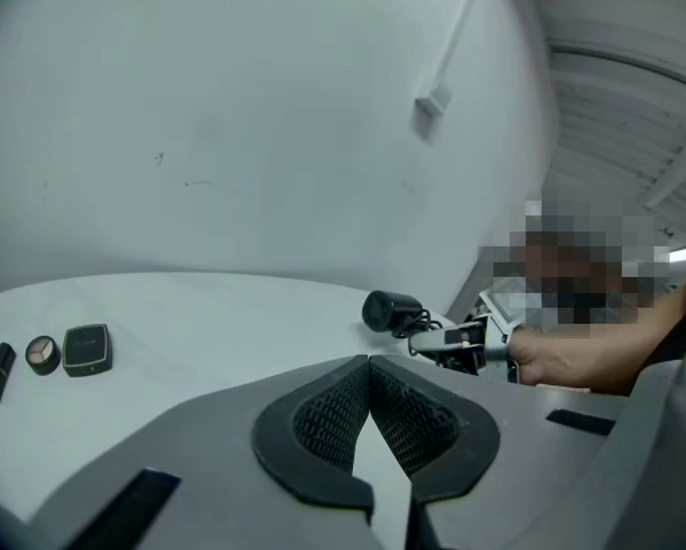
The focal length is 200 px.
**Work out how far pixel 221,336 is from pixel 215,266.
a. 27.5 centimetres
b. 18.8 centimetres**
b. 18.8 centimetres

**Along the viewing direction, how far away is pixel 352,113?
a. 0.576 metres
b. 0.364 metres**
b. 0.364 metres

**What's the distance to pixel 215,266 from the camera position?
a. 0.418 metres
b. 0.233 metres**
a. 0.418 metres

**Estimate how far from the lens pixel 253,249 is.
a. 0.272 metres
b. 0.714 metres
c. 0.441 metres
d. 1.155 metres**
c. 0.441 metres

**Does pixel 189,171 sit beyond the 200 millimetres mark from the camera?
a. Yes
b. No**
a. Yes

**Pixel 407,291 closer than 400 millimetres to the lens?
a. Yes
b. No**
b. No

